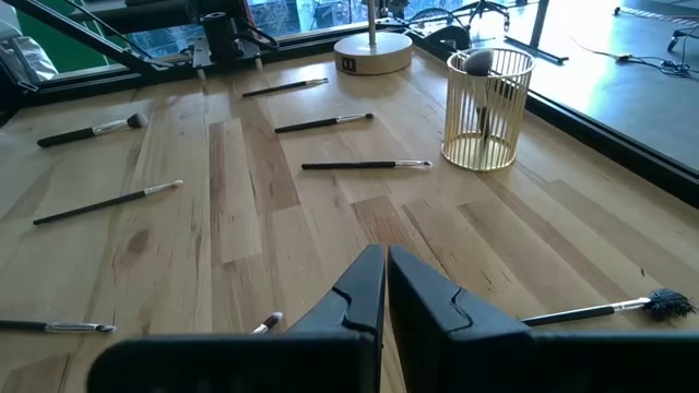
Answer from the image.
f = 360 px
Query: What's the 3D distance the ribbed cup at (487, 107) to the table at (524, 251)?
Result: 6 in
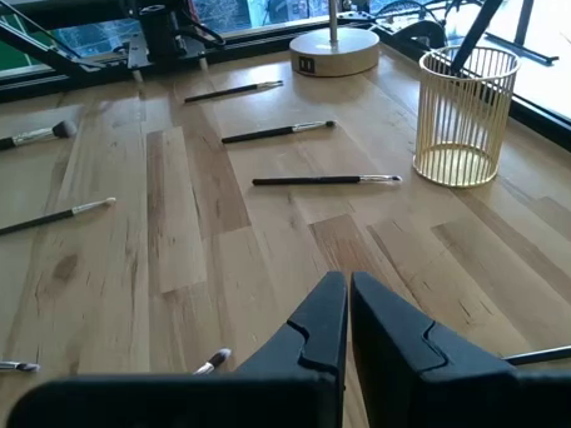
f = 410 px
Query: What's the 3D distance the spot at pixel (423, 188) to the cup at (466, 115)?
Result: 3 in
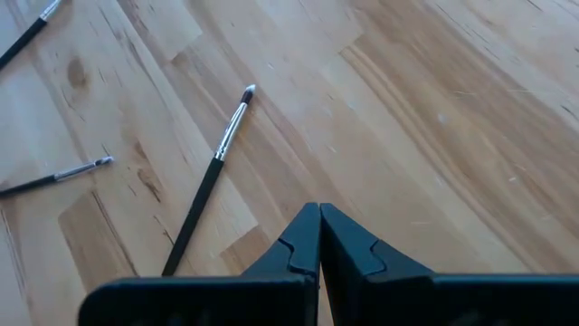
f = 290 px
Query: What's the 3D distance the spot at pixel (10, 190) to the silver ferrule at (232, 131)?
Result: 8 in
